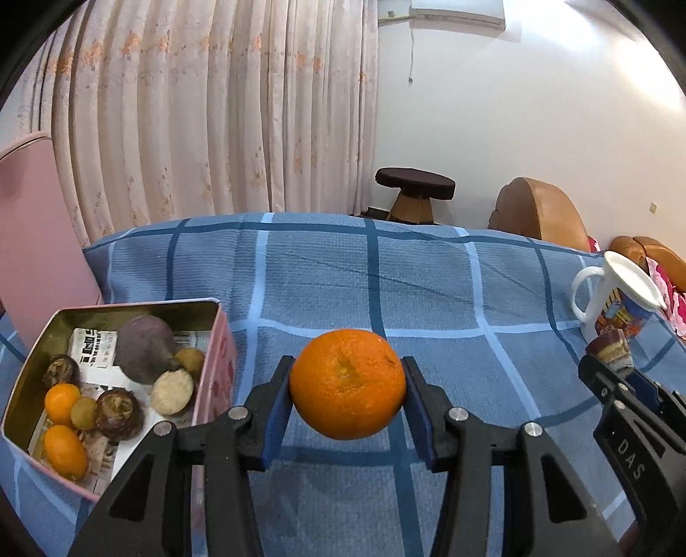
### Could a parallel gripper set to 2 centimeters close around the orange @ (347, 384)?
No.

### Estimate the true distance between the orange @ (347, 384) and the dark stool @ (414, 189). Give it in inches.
Looks like 76.4 inches.

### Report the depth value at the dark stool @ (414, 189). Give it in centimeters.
Looks like 177.8 centimeters.

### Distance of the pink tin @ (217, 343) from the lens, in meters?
About 0.147 meters from the camera.

